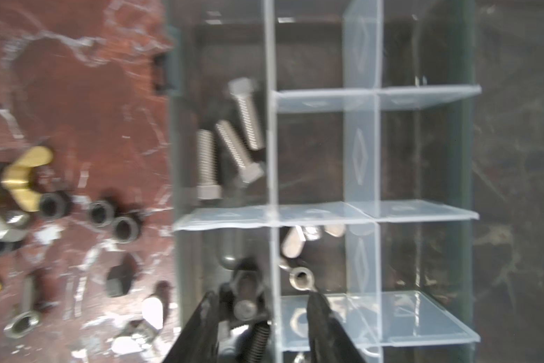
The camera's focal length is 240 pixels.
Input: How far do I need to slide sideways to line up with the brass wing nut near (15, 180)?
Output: Close to 7.5 inches to the left.
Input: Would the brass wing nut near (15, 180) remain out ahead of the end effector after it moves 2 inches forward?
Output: Yes.
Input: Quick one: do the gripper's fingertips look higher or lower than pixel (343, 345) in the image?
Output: The gripper's fingertips are higher in the image.
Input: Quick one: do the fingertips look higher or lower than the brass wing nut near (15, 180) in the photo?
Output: The fingertips are lower in the photo.
